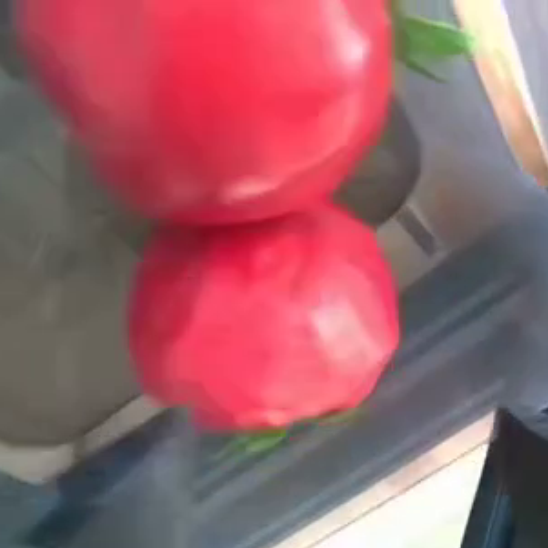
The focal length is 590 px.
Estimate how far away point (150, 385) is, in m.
0.124
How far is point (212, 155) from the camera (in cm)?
8.9
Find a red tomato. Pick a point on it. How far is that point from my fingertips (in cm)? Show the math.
Where the fingertips would meet: at (357, 431), depth ≈ 10.9 cm
Red tomato: at (263, 315), depth ≈ 11.1 cm
Forward = object depth − fingertip depth = 11.1 − 10.9 = 0.2 cm
Right of the fingertips ≈ -1.7 cm
Down from the fingertips ≈ -2.1 cm
Straight-line distance = √(forward² + right² + down²) = √(0.2² + (-1.7)² + (-2.1)²) = 2.7 cm
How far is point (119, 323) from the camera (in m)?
0.194
